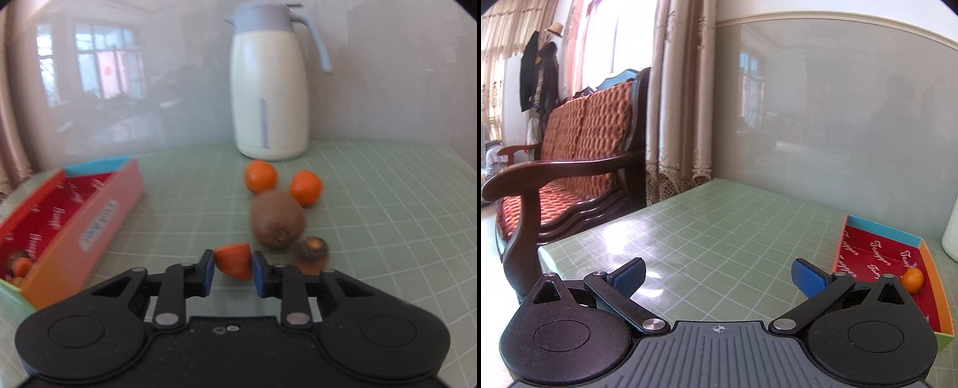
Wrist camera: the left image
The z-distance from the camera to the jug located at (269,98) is 29.7 cm.
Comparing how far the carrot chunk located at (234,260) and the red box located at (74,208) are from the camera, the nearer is the carrot chunk.
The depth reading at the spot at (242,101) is 32.0 cm.
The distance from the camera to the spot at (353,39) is 31.1 cm.
